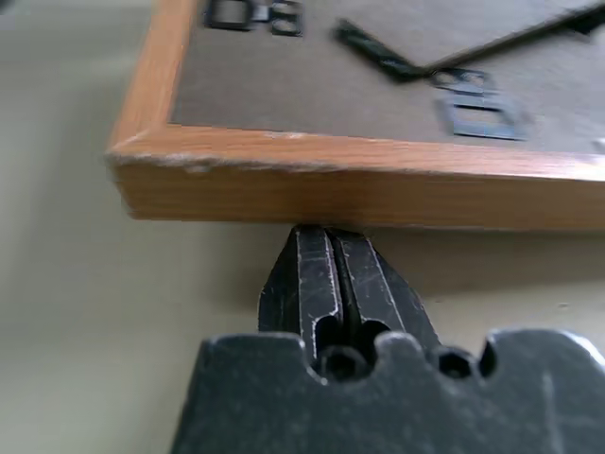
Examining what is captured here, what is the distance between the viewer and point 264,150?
0.262ft

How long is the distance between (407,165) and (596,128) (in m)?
0.078

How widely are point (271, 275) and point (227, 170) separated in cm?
2.4

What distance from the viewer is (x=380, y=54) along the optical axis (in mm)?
123

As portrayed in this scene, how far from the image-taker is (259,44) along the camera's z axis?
119 millimetres

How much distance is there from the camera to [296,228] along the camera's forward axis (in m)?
0.085

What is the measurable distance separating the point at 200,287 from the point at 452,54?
11.4 centimetres

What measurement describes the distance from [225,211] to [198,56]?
51 millimetres

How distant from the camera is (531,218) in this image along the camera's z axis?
0.102 meters

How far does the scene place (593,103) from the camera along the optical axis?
0.126m

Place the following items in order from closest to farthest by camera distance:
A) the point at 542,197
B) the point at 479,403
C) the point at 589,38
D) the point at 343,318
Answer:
the point at 479,403, the point at 343,318, the point at 542,197, the point at 589,38

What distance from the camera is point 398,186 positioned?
86 millimetres

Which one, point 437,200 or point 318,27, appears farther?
point 318,27

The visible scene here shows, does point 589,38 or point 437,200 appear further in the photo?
point 589,38

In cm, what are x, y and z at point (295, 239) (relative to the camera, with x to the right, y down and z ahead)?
(0.0, 0.3, 8.0)

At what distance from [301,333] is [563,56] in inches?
6.31

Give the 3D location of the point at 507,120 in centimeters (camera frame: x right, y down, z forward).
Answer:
(6.5, -3.3, 11.4)

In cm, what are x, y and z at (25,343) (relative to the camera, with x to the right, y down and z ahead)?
(-6.9, 3.0, 9.4)

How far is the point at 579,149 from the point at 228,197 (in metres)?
0.101

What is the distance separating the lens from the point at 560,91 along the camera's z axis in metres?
0.130

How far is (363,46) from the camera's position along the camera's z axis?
12.6cm

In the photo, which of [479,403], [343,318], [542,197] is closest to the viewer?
[479,403]

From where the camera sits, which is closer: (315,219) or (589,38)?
(315,219)
